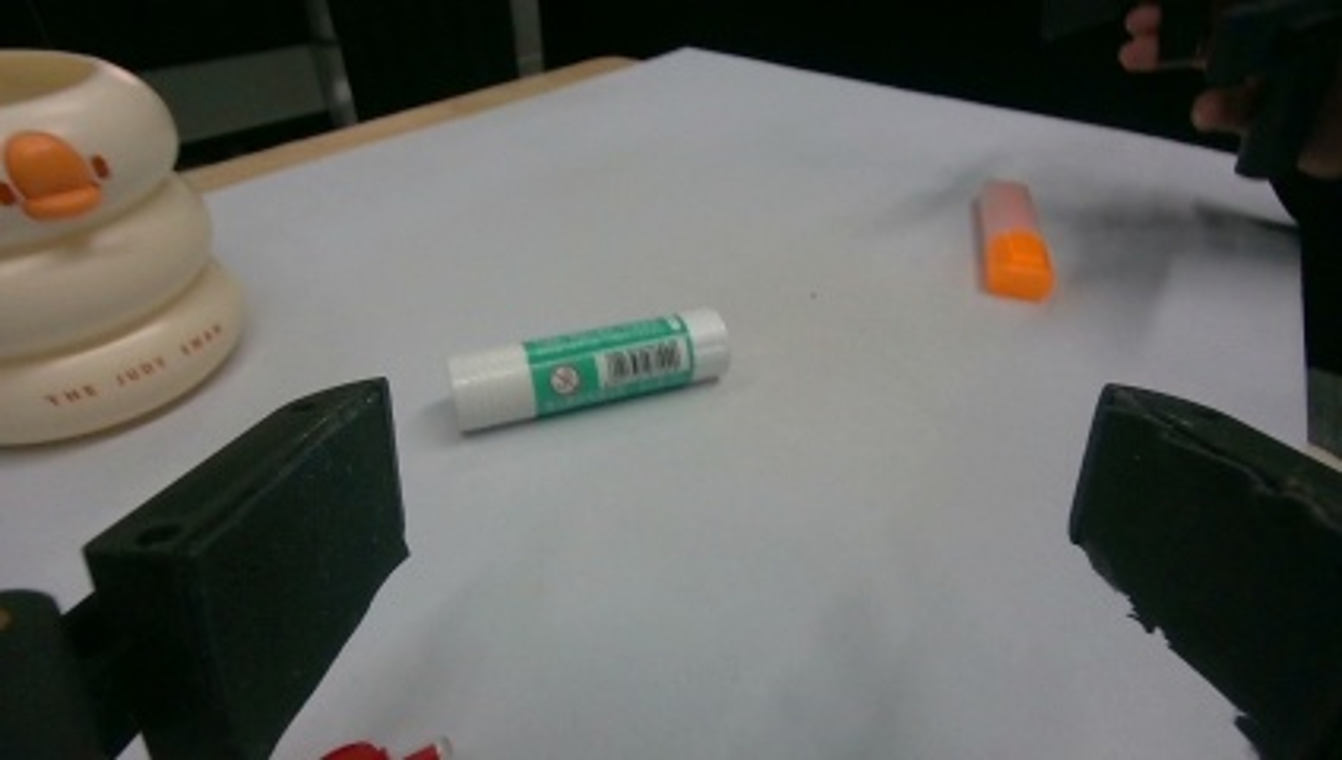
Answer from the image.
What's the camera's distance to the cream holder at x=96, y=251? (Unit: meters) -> 0.198m
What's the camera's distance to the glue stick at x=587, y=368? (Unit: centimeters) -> 22.8cm
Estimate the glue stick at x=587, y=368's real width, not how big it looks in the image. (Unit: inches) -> 0.9in
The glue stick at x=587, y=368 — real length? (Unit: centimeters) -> 9.3cm
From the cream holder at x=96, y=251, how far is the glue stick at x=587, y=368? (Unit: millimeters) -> 146mm
